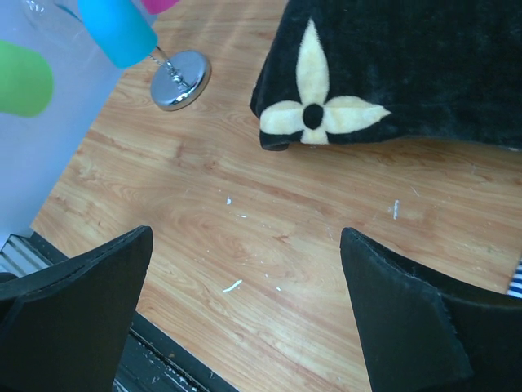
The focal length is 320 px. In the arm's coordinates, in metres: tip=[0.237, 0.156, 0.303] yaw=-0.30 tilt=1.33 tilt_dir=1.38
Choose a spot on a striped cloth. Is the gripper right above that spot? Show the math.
Striped cloth: pixel (515, 286)
Spot straight below the gripper: (347, 302)
Gap right in the image ~ 0.173 m
Gap up in the image ~ 0.007 m
Image right, in the arm's axes = (cos(yaw), sin(yaw)) = (cos(-0.30), sin(-0.30)) = (0.955, -0.296)
Image up, in the arm's axes = (-sin(yaw), cos(yaw)) = (0.296, 0.955)
Move = gap right * image right + gap up * image up = 0.173 * (0.955, -0.296) + 0.007 * (0.296, 0.955) = (0.167, -0.045) m
Goal = tip + move = (0.237, 0.156) + (0.167, -0.045) = (0.404, 0.111) m
Length of the move = sqrt(0.167**2 + (-0.045)**2) = 0.173 m
Lined up (within 0.02 m)? 0.173 >= 0.02, so no
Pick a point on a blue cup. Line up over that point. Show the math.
Blue cup: pixel (115, 24)
Spot straight below the gripper: (347, 302)
Gap right in the image ~ -0.231 m
Gap up in the image ~ 0.344 m
Image right, in the arm's axes = (cos(yaw), sin(yaw)) = (cos(-0.30), sin(-0.30)) = (0.955, -0.296)
Image up, in the arm's axes = (-sin(yaw), cos(yaw)) = (0.296, 0.955)
Move = gap right * image right + gap up * image up = -0.231 * (0.955, -0.296) + 0.344 * (0.296, 0.955) = (-0.119, 0.397) m
Goal = tip + move = (0.237, 0.156) + (-0.119, 0.397) = (0.118, 0.553) m
Length of the move = sqrt((-0.119)**2 + 0.397**2) = 0.414 m
Lined up before the move (within 0.02 m)? 0.414 >= 0.02, so no
